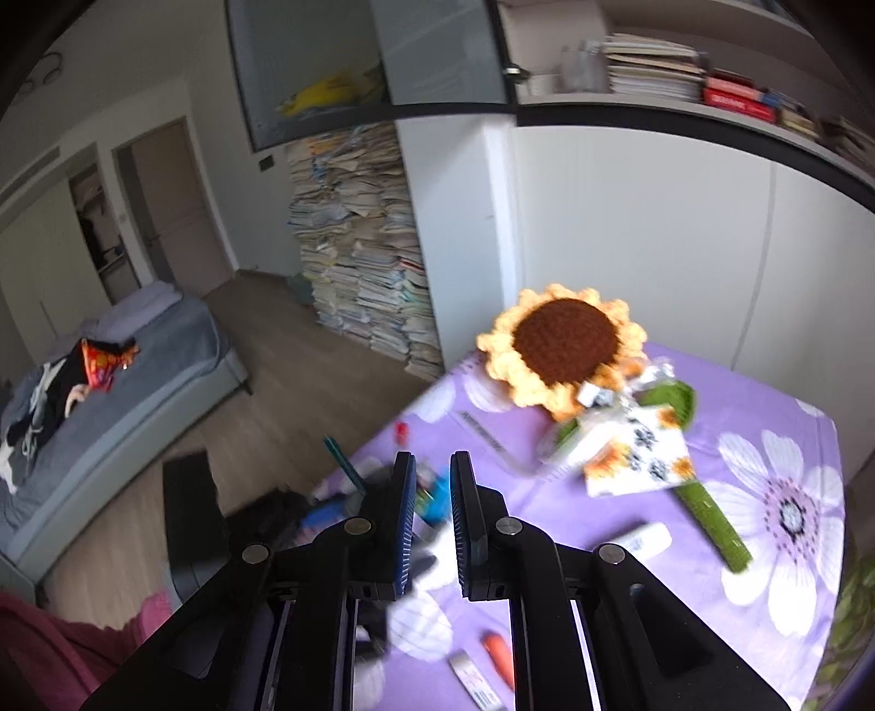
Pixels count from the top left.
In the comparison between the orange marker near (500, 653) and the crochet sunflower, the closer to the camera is the orange marker.
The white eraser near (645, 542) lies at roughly 211 mm from the camera.
